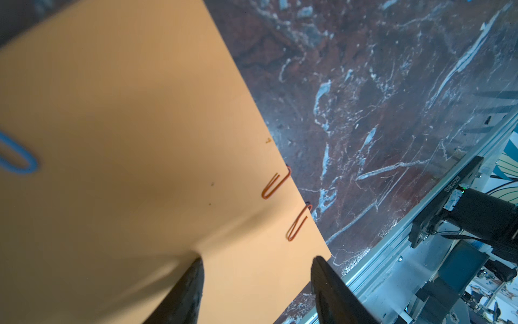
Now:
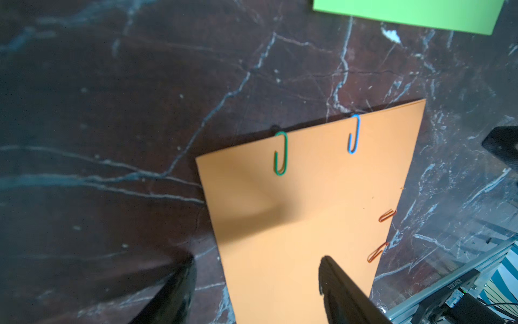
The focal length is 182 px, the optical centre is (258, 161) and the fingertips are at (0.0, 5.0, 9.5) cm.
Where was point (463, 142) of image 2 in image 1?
[375, 18]
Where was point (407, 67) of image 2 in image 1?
out of view
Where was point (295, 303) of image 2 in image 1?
out of view
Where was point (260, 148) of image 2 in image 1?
out of view
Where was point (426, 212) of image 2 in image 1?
[361, 146]
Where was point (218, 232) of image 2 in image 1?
out of view
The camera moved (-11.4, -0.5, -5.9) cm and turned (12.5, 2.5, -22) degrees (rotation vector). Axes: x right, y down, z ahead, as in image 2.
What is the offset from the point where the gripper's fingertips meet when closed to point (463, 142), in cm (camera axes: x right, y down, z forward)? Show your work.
In image 1: (375, 18)
Lens distortion: small
With the camera's turn undone = (375, 18) rotated by (-12.5, -2.5, 22) degrees = (385, 119)
Shift in x = 385 - 463 = -78 px
Pixels from centre = 385 - 258 = 127 px
Depth = (focal length * move right - pixels from centre * move ahead) / shift = (182 * (-11.4) - 127 * (-5.9)) / (-78) = (-2074.8 - (-749.3)) / (-78) = -1325.5 / (-78) = 17.0 cm
Right of the camera = (x - centre x) * depth / focal length = (463 - 258) * 17.0 / 182 = 19.1 cm
Down from the camera = (y - centre y) * depth / focal length = (142 - 161) * 17.0 / 182 = -1.8 cm
Offset = (right, down, depth) - fingertips = (19.1, -1.8, 17.0) - (0.0, 5.0, 9.5) = (19.1, -6.8, 7.5) cm
If I closed now, would that point be between the fingertips? no
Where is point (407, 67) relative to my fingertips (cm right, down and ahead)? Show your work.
In image 1: out of view, so can't triangulate
Estimated depth: about 10.5 cm
Right of the camera: about 8.6 cm
Down from the camera: about -5.1 cm
Offset = (right, down, depth) - fingertips = (8.6, -5.1, 10.5) - (0.0, 5.0, 9.5) = (8.6, -10.1, 1.0) cm
If I closed now, would that point be between the fingertips? no
